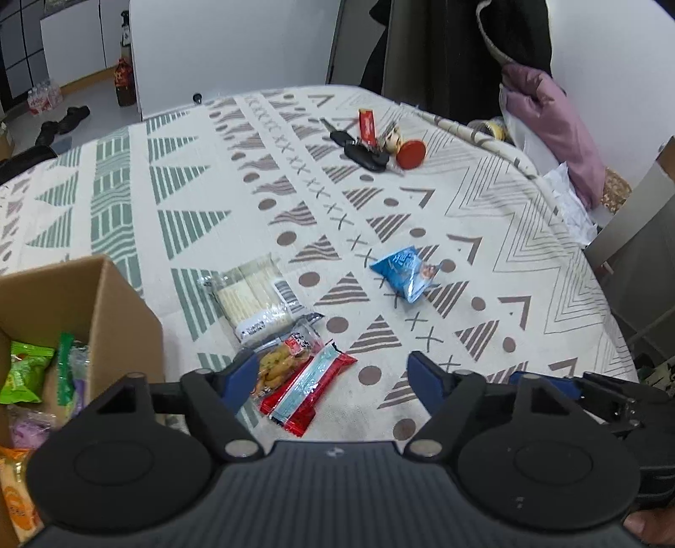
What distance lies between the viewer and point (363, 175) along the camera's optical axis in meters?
0.354

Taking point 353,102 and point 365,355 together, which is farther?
point 353,102

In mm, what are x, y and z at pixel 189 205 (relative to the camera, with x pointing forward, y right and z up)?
(295, -150, 78)

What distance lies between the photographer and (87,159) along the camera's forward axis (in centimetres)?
32.7

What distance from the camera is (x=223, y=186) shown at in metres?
0.316

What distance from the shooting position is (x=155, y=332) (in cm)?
17.8

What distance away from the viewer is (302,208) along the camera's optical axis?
310 mm

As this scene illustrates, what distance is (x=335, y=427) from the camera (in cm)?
19.6

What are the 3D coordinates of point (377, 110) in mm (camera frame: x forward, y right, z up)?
(432, 69, 264)

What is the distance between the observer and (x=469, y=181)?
14.06 inches

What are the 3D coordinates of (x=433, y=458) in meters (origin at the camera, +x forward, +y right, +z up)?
(0.057, 0.021, -0.037)

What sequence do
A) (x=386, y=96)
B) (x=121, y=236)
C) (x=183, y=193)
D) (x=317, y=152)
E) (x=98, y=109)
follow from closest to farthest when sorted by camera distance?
(x=121, y=236) < (x=183, y=193) < (x=317, y=152) < (x=386, y=96) < (x=98, y=109)

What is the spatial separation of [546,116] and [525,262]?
311 mm

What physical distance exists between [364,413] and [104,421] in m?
0.176

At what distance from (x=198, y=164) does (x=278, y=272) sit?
0.205 metres

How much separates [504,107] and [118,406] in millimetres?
686

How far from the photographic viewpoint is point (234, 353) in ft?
0.714

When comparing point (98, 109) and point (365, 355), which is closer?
point (365, 355)

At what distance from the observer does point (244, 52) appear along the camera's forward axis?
1083 millimetres

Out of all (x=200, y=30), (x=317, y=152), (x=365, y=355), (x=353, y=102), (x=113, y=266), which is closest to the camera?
(x=113, y=266)

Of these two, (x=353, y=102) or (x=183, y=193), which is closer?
(x=183, y=193)

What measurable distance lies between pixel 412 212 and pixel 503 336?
0.525ft

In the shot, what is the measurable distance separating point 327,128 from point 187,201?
222mm
